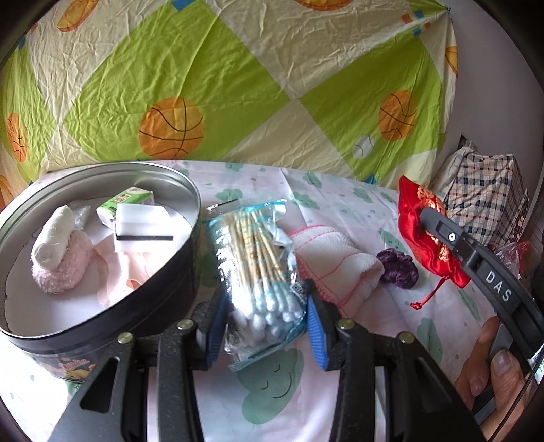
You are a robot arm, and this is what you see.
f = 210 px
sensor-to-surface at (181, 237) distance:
22.0 centimeters
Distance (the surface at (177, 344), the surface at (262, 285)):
5.3 centimeters
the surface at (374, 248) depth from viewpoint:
27.2 centimeters
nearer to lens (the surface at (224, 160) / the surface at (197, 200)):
The surface at (197, 200)
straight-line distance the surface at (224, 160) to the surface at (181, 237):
28.3 centimeters
